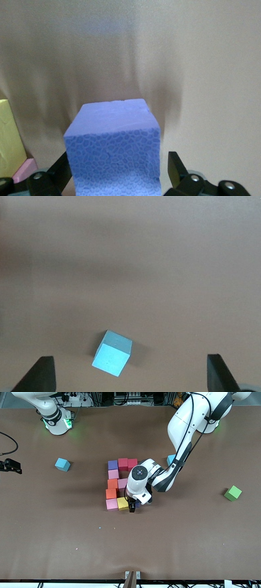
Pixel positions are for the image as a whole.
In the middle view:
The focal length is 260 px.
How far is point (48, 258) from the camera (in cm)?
54.2
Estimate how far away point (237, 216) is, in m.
0.51
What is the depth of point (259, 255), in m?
0.53
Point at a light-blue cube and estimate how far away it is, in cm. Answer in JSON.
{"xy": [111, 353], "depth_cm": 52.7}
